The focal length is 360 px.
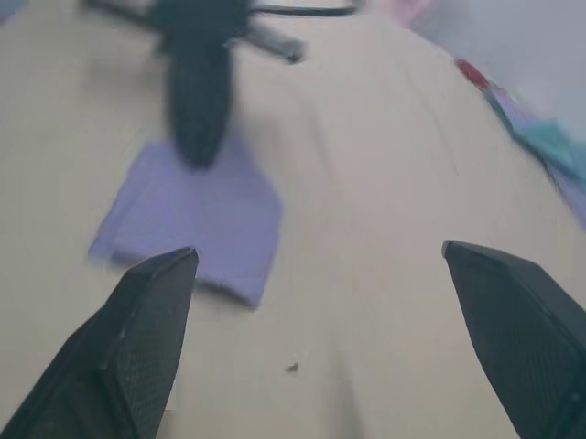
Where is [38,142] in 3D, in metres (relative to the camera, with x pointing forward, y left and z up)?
(0.149, 0.107, 0.032)

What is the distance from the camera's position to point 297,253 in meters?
0.188

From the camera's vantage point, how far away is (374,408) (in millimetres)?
159

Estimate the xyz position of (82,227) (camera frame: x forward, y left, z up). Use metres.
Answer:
(0.139, 0.082, -0.004)

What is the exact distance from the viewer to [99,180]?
0.153 m

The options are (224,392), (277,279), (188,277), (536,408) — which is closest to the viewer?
(536,408)

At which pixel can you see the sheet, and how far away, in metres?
(197,215), 0.168 metres

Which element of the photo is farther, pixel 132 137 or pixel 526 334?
pixel 132 137

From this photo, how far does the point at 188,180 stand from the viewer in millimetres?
178

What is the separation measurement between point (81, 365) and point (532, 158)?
0.643 m

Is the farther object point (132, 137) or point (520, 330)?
point (132, 137)

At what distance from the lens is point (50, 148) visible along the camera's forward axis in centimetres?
15.0

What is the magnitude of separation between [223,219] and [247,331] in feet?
0.181

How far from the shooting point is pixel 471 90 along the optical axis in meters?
0.592

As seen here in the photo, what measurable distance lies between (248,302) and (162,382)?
0.080m

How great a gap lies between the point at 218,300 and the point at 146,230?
0.140ft

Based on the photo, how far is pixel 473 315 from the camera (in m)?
0.085

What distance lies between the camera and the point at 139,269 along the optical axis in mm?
78
